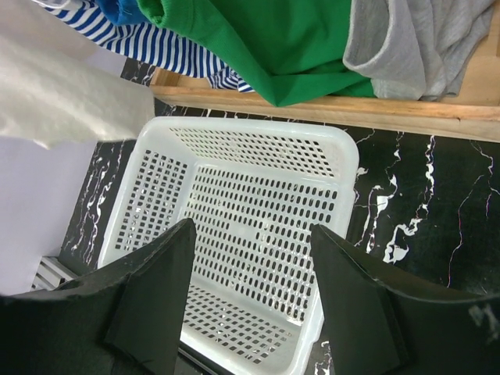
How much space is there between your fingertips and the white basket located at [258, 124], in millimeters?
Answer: 231 millimeters
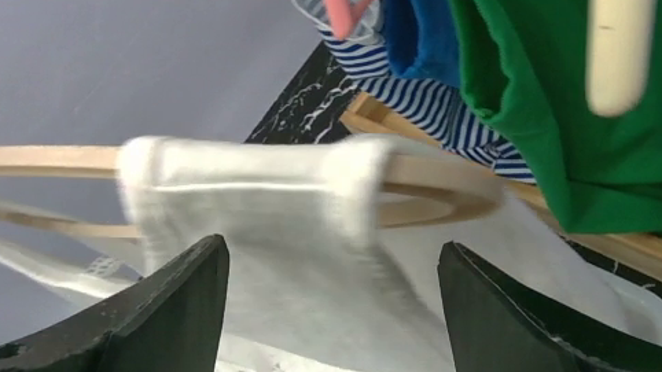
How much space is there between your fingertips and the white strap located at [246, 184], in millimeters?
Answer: 36 millimeters
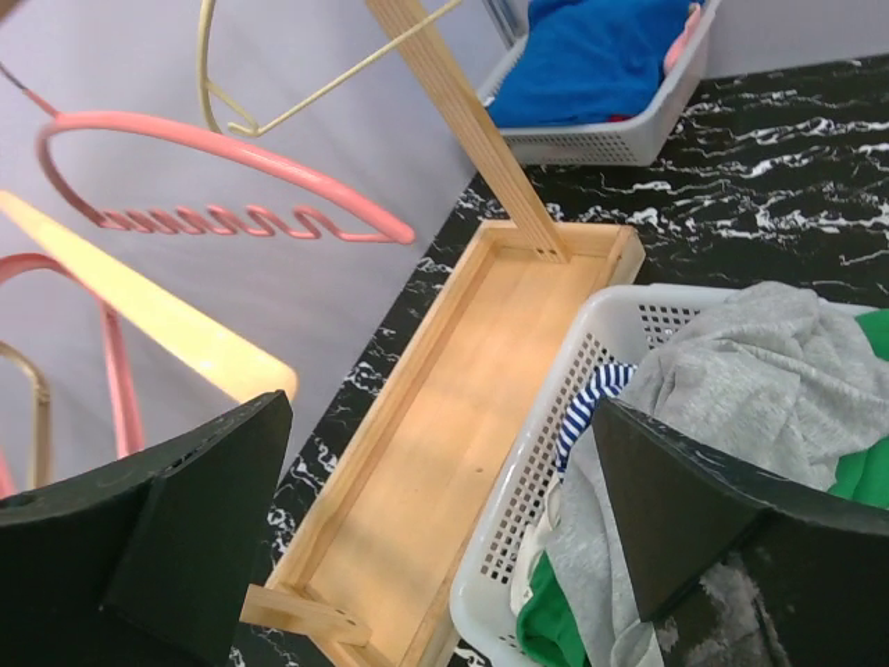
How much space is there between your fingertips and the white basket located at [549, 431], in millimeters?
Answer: 379 millimeters
